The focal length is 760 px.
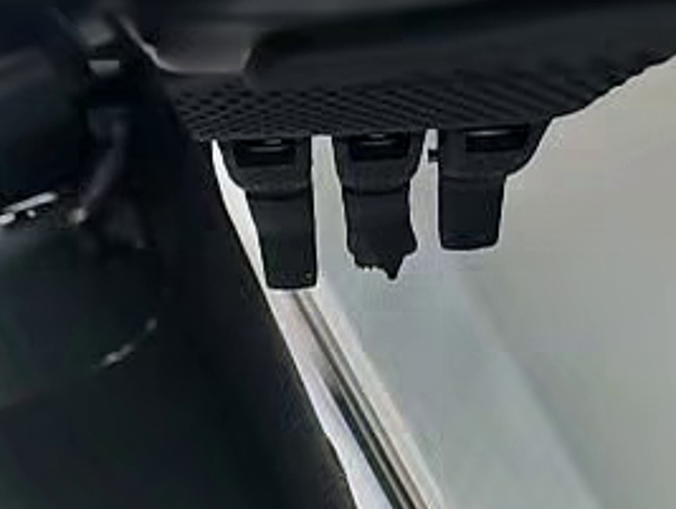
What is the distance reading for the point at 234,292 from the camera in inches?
2.69

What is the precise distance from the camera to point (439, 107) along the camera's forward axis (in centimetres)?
8.1

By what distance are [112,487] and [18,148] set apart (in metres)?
0.03

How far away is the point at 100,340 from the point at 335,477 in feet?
0.11

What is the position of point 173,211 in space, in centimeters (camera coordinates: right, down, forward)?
(-1.4, -0.3, 6.3)

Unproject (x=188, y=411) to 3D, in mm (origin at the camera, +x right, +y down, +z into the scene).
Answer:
(-13, 13, 64)

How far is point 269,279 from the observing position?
168 millimetres

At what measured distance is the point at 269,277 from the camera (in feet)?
0.55

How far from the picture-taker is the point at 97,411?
6.1 centimetres

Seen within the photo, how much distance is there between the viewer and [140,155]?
0.06 meters

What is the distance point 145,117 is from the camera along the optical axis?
0.06 metres

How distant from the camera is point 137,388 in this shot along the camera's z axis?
61mm

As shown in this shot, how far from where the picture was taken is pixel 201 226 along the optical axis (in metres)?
0.07

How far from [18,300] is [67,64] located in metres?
0.02

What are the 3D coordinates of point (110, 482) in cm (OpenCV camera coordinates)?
(-2.0, 2.0, 6.3)
